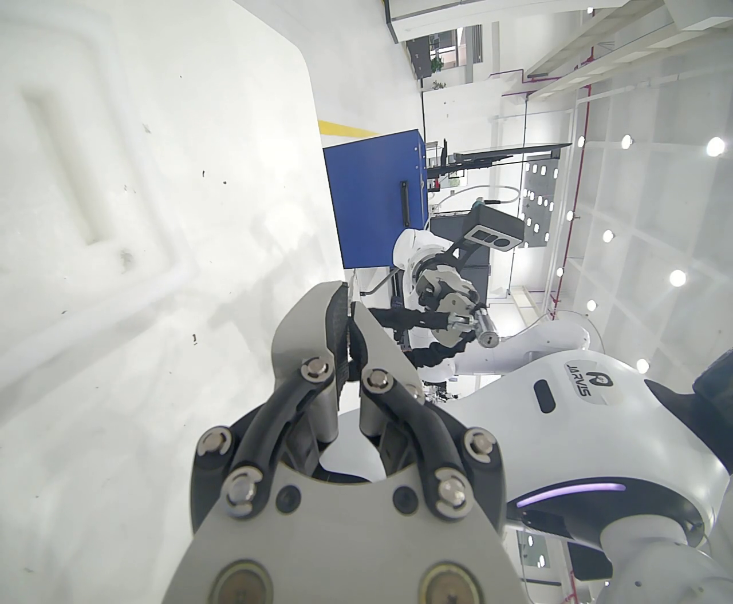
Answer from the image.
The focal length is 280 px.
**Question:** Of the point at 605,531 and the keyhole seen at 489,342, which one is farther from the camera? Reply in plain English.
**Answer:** That's the point at 605,531.

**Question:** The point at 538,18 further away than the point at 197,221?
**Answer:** yes

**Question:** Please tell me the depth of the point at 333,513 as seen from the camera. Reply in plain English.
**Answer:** Somewhere near 5.6 centimeters.

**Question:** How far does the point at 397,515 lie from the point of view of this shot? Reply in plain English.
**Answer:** Maybe 5.6 centimeters.

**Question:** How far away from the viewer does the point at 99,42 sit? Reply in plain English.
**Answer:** 16.2 centimeters, roughly.

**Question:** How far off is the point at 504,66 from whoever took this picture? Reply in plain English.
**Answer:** The depth is 532.5 centimeters.

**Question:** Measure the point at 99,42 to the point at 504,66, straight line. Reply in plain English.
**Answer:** Around 783.6 centimeters.

